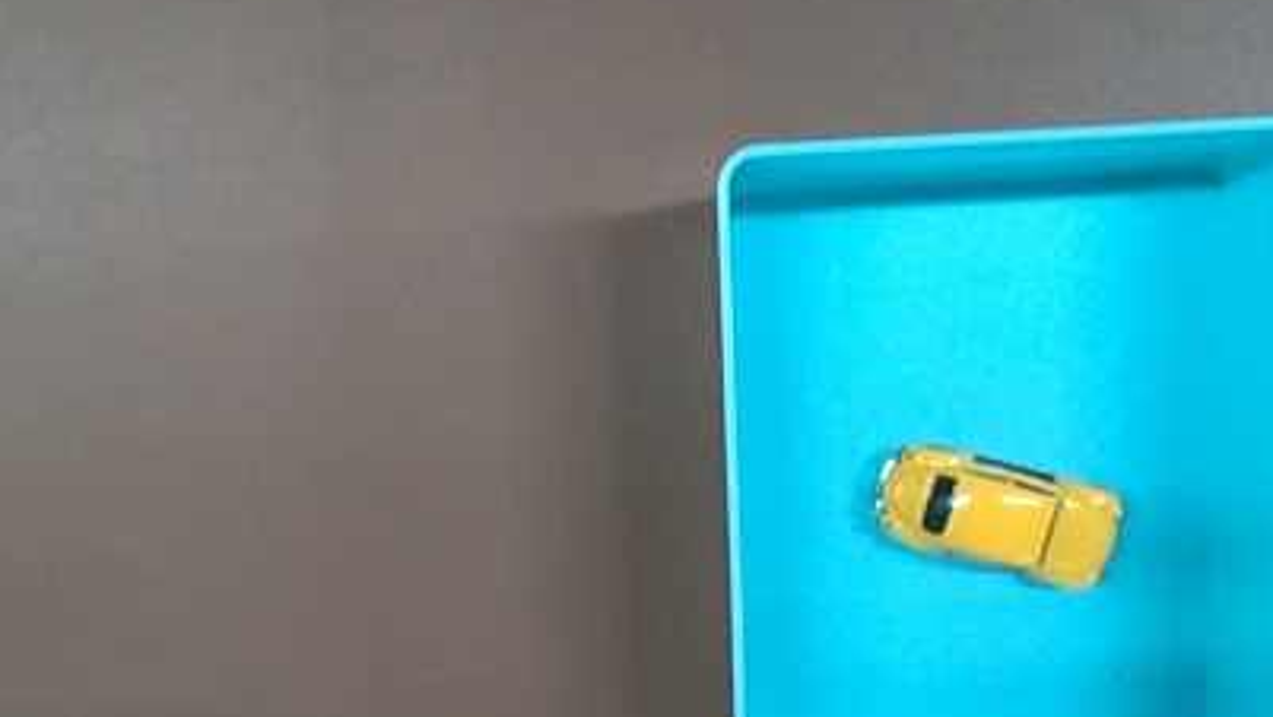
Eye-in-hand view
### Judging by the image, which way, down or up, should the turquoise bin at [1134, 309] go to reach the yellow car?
down

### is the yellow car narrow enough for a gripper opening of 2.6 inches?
yes

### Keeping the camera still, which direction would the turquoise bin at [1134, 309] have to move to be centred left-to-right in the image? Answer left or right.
left

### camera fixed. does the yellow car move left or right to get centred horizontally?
left

